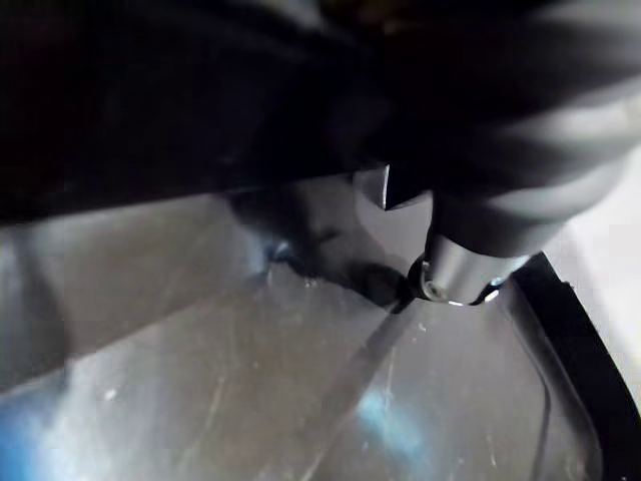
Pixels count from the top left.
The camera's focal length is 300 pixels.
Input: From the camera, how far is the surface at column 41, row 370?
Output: Roughly 0.091 m.
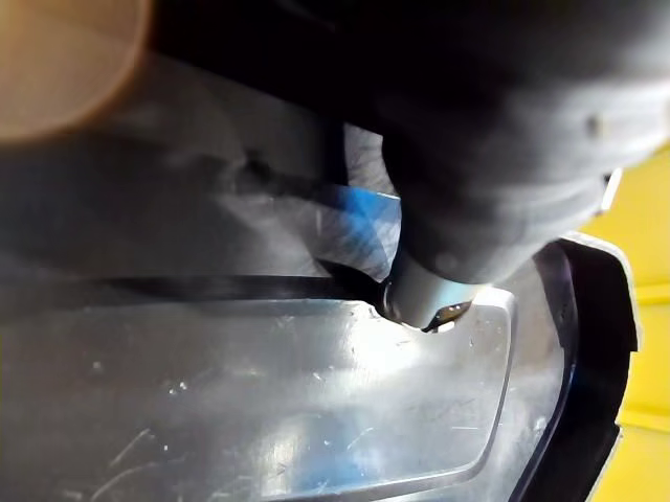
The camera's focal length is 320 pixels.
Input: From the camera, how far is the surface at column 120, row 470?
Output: Roughly 0.096 m.
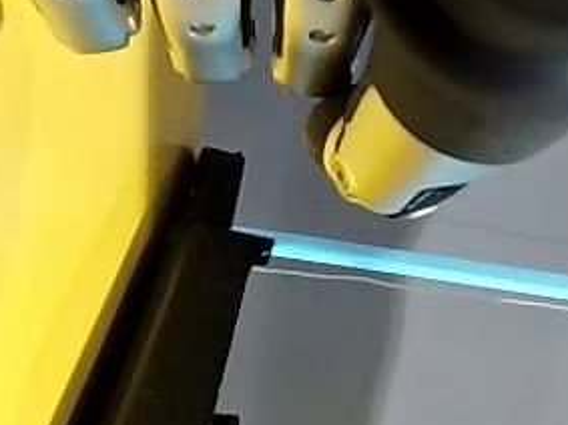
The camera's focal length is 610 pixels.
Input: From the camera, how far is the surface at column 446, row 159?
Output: Roughly 0.086 m.
